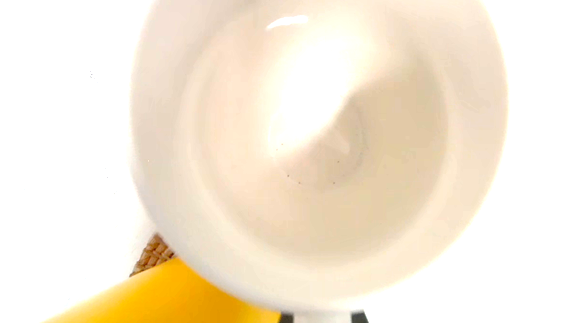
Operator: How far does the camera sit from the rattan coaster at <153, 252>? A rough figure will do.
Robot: 187 mm from the camera.
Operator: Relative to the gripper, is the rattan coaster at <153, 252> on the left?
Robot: yep
